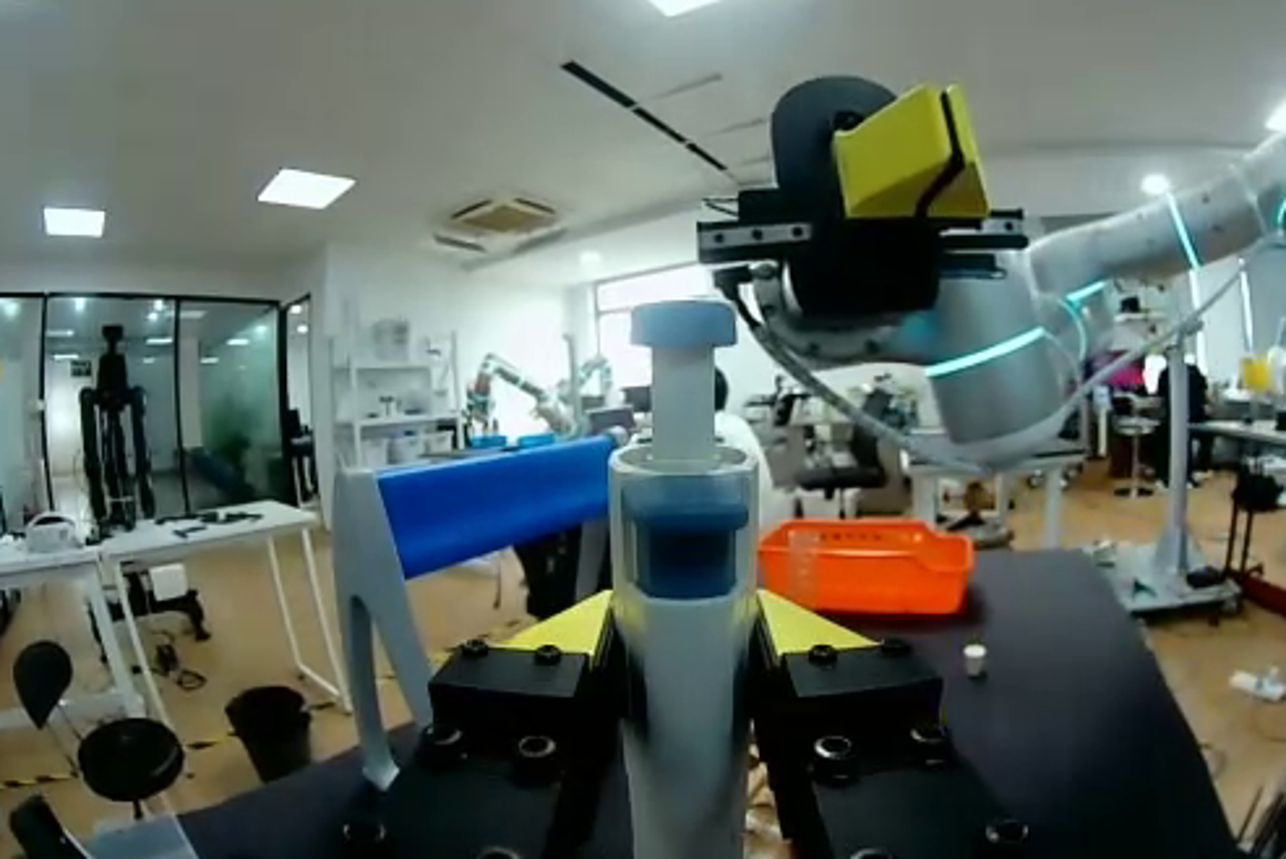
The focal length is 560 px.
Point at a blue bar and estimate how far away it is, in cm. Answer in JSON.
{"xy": [460, 507], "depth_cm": 34.5}
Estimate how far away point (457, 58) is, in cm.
209.7
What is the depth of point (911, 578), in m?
0.623
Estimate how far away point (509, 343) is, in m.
6.003
